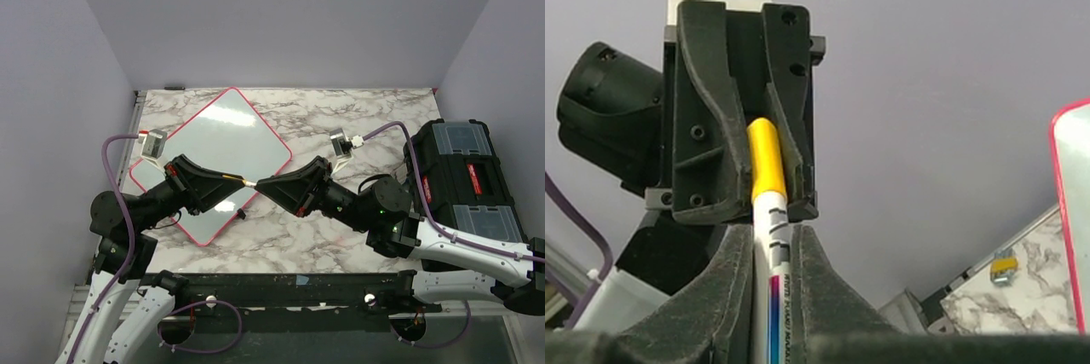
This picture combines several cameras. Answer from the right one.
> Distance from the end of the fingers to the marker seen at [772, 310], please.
1.4 inches
